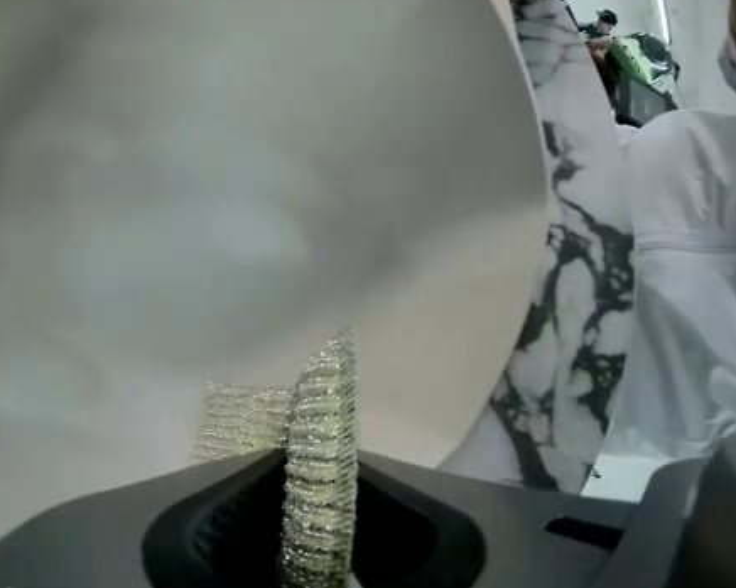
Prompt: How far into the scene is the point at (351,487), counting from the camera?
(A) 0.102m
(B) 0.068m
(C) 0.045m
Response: B

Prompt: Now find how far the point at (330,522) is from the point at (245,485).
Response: 0.030m

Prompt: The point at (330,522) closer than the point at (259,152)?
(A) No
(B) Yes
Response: B

